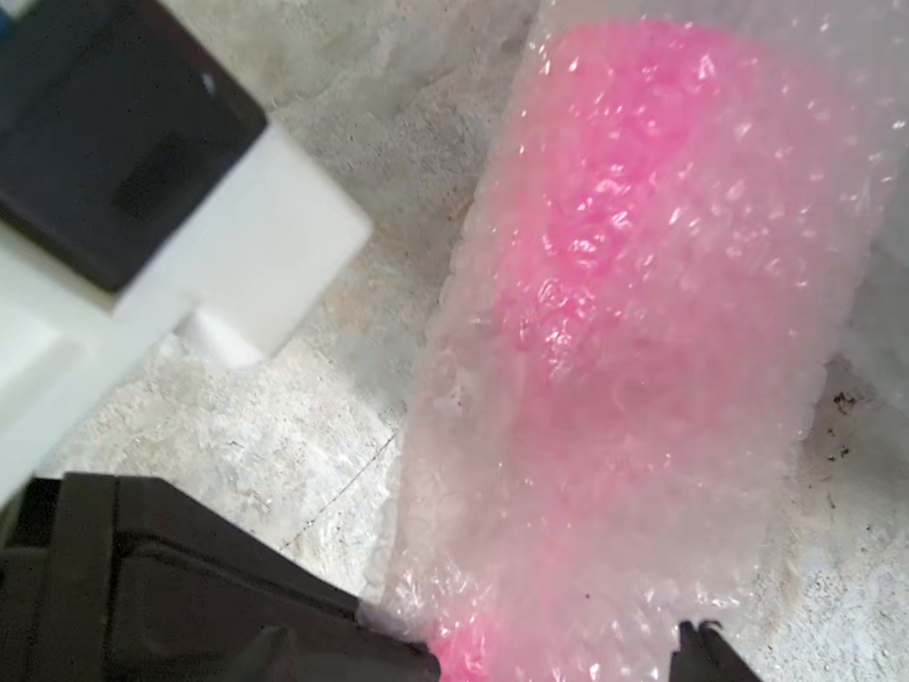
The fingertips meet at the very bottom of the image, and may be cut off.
gripper tip distance to the wrapped pink goblet at column 644, row 240:
3.5 inches
